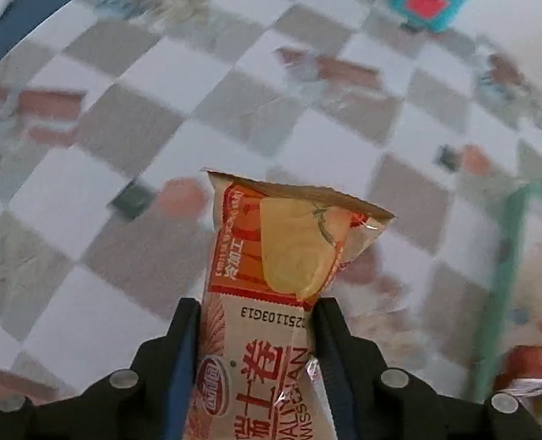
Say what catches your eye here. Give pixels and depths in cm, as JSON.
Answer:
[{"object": "orange Swiss roll packet", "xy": [278, 281], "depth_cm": 10.3}, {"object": "checkered tablecloth", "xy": [59, 183], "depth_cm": 21.2}]

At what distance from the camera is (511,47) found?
0.38 m

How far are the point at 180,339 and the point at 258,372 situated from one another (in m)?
0.02

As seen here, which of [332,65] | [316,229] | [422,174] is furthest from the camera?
[332,65]

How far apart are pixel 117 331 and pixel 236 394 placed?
120 mm

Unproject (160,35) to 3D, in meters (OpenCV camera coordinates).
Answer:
(-0.090, -0.152, 0.276)

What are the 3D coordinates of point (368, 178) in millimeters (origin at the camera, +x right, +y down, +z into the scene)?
(69, -29, 260)

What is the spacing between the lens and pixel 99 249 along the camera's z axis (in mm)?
203

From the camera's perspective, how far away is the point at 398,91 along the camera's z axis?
304 mm

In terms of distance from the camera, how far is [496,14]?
35.7cm

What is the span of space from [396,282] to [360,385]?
0.17 metres

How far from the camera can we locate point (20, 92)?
0.23m

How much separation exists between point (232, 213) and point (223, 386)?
0.163ft

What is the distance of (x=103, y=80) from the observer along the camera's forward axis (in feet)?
0.82

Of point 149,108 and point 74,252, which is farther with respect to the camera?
point 149,108

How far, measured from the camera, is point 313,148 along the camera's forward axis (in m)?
0.26

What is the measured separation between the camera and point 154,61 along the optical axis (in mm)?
264

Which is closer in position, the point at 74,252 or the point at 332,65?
the point at 74,252
